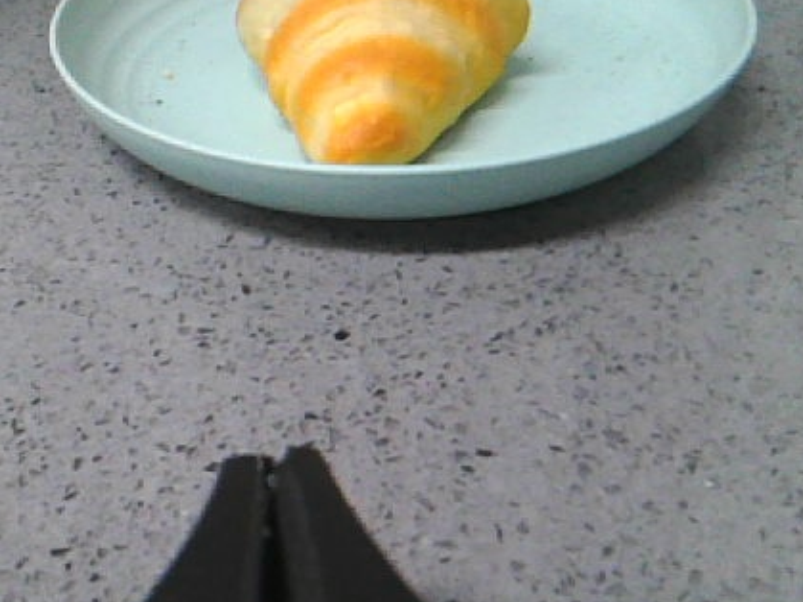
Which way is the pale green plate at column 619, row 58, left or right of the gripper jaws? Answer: Right, I think.
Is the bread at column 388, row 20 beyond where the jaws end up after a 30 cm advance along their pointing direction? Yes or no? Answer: No
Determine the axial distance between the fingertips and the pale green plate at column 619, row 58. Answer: 190 mm or so.
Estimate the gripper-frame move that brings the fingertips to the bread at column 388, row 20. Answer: You'd move 29 mm to the right, 45 mm up and 151 mm forward.
